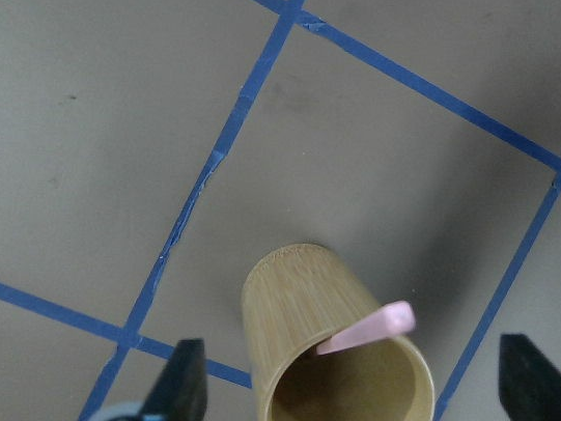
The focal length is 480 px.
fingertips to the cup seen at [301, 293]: 0.09 m
